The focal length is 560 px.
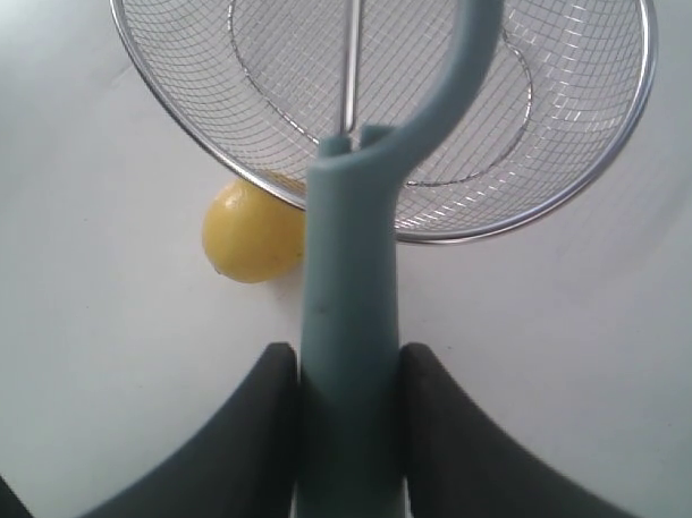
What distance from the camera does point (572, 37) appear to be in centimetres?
30.3

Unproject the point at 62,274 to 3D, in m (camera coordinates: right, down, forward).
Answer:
(-0.185, 0.010, 0.367)

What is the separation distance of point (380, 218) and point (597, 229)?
229 mm

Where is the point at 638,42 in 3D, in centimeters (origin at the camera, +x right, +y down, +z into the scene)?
(13.1, -9.7, 25.1)

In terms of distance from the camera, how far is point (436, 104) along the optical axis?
11.4cm

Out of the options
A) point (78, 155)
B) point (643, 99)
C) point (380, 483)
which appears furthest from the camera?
point (78, 155)

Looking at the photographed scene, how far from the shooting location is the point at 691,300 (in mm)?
282

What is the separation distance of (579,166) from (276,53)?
20.8cm

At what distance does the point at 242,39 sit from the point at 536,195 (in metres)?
0.22

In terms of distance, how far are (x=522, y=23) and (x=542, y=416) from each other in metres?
0.22

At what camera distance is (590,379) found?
11.24 inches

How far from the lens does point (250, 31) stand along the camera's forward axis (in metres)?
0.37

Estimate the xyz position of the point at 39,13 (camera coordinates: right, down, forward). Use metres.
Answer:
(-0.231, -0.186, 0.418)

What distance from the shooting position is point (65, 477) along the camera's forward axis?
33.8 cm

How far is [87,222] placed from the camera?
372 millimetres

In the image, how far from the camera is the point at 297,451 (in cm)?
10.6

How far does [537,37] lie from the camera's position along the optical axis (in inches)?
12.58

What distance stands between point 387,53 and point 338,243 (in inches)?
10.66

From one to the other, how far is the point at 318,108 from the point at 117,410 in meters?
0.22

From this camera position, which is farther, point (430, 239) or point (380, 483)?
point (430, 239)

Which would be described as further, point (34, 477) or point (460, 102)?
point (34, 477)

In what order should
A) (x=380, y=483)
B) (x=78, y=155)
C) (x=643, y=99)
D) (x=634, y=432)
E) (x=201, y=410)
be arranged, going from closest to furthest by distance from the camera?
(x=380, y=483)
(x=643, y=99)
(x=634, y=432)
(x=201, y=410)
(x=78, y=155)

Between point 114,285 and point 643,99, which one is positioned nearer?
point 643,99
